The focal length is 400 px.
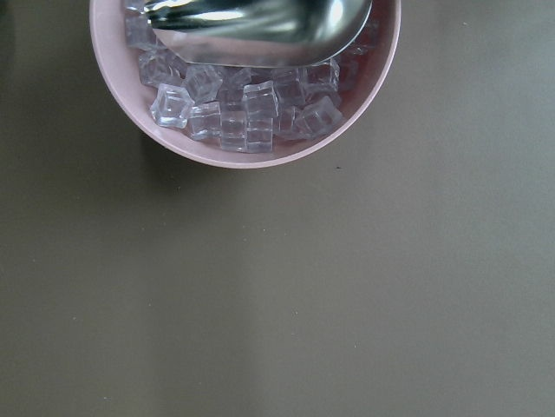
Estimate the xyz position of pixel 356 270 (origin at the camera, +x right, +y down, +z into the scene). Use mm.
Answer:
(69, 56, 352)

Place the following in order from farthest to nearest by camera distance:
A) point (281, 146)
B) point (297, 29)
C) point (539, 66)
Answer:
point (539, 66) → point (281, 146) → point (297, 29)

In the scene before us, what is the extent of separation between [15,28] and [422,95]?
36.6 centimetres

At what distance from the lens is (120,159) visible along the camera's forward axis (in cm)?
35.6

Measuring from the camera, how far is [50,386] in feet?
1.191

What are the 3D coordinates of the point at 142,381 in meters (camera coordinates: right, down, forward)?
(-0.122, 0.157, 0.361)

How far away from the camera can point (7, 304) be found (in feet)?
1.188

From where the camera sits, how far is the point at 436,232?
35.0 centimetres

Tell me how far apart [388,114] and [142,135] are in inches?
8.54

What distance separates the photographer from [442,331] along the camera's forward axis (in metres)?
0.352

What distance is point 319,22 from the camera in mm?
248

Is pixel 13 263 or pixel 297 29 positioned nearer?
pixel 297 29

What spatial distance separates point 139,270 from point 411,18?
0.324 m

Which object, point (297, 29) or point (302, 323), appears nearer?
point (297, 29)

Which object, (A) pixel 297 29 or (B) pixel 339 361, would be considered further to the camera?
(B) pixel 339 361

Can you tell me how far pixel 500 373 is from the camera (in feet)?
1.151

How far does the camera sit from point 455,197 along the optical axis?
348 mm

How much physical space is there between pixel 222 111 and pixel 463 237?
23.0 cm

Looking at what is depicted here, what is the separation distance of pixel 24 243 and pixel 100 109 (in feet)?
0.454

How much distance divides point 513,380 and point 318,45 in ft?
1.073

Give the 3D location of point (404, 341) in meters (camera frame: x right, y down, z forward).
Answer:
(0.111, 0.118, 0.353)

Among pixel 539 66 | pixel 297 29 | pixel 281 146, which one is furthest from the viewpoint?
pixel 539 66

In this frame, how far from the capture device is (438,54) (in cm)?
34.6
